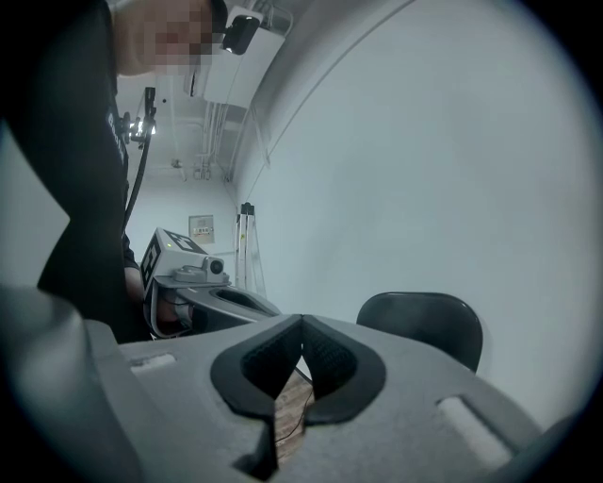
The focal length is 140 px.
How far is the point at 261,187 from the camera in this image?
141.6cm

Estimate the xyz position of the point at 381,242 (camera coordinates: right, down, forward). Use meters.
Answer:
(0.283, -0.001, 0.488)

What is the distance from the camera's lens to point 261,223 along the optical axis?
4.894 feet

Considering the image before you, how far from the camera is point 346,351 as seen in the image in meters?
0.06

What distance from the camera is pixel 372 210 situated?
503mm

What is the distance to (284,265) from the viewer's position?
1134 millimetres

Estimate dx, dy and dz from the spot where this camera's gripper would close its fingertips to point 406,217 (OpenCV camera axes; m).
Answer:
(0.337, -0.136, 0.292)

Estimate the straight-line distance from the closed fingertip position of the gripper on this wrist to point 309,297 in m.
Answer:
0.84

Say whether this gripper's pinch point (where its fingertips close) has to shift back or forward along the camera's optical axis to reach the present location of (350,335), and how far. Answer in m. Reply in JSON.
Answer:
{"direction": "back", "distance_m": 0.033}

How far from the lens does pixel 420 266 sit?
1.223 ft

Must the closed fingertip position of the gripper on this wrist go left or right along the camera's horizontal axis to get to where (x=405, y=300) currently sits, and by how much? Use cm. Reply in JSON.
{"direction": "right", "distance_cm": 34.6}

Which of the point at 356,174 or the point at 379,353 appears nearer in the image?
the point at 379,353

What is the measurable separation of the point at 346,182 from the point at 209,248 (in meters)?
2.74

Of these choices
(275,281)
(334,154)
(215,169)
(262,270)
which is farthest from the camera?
(215,169)

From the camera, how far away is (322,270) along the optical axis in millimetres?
773

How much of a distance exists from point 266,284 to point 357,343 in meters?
1.56

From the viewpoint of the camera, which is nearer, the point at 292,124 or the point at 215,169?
the point at 292,124

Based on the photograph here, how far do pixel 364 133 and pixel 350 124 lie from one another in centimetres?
10.4

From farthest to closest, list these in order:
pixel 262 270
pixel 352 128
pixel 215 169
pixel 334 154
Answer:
pixel 215 169 → pixel 262 270 → pixel 334 154 → pixel 352 128

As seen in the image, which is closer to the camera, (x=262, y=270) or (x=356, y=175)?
(x=356, y=175)

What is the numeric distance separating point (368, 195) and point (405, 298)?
0.39 metres

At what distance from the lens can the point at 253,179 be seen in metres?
1.60

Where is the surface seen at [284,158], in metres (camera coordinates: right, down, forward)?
(-0.158, -0.653, 1.004)

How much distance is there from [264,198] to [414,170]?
1296 mm

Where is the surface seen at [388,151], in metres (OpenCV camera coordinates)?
(0.295, -0.322, 0.405)

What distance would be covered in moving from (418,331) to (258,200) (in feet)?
5.47

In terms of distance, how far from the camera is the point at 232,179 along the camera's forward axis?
269.3 centimetres
